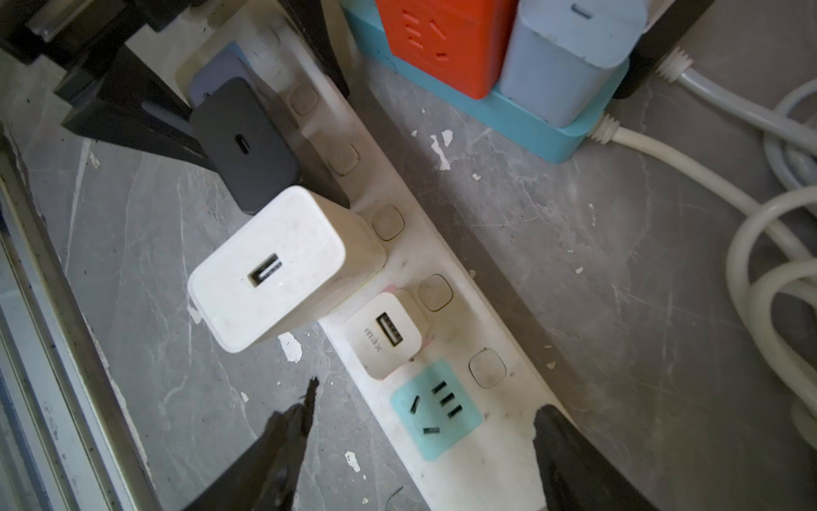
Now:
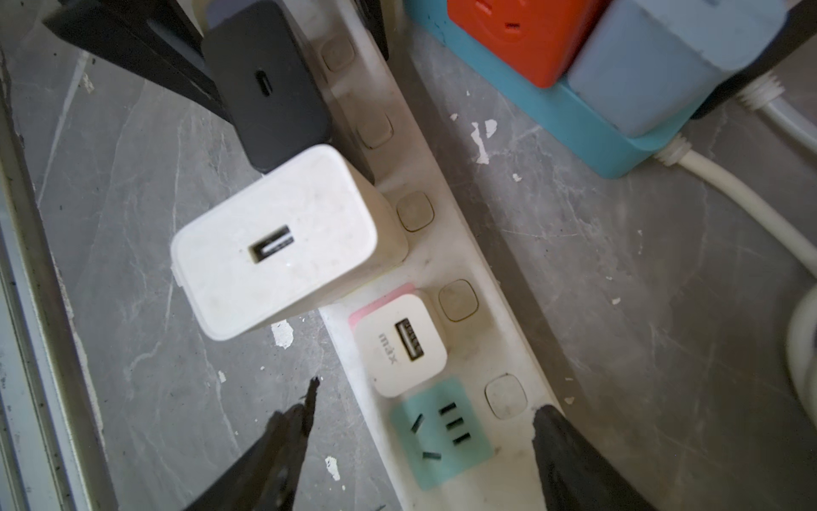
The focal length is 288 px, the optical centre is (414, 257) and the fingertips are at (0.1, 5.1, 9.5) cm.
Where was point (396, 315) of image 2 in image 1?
[376, 311]
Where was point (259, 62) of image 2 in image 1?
[237, 127]
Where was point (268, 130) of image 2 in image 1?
[250, 181]
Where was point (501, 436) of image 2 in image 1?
[487, 402]
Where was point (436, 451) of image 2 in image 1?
[435, 426]
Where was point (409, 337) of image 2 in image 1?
[389, 327]
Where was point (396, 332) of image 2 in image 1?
[378, 325]
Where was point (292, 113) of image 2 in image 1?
[267, 164]
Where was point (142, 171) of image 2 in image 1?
[151, 229]
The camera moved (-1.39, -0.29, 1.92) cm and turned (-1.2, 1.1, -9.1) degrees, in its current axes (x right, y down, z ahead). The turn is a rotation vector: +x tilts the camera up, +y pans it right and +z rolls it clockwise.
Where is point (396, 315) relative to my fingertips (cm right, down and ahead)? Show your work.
Same point in image 1: (376, 311)
Lens distortion: small
With the camera's turn undone = (376, 311) rotated by (1.2, -1.1, 9.1) degrees = (363, 298)
Parallax in x = 363 - 396 = -33 px
Pixels from centre = 363 - 414 = -51 px
Depth = (focal length · move right - pixels from centre · move ahead) / parallax = (288 · (-1.39) - (-51) · 1.92) / (-33) = (-400.32 - (-97.92)) / (-33) = -302.4 / (-33) = 9.2 cm
Right of the camera = (x - centre x) · depth / focal length = (396 - 414) · 9.2 / 288 = -0.6 cm
Down from the camera = (y - centre y) · depth / focal length = (315 - 257) · 9.2 / 288 = 1.9 cm
From the fingertips = (right, down, depth) - fingertips = (-0.6, 1.9, 9.2) - (0.1, 5.1, 9.5) = (-0.7, -3.2, -0.3) cm
Between the fingers? no
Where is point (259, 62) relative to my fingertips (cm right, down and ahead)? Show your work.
Same point in image 1: (237, 127)
Lens distortion: small, but non-square pixels can throw off triangulation
Depth by eye ≈ 8.8 cm
Right of the camera ≈ -4.8 cm
Down from the camera ≈ -5.6 cm
From the fingertips = (right, down, depth) - fingertips = (-4.8, -5.6, 8.8) - (0.1, 5.1, 9.5) = (-4.9, -10.7, -0.7) cm
Between the fingers? no
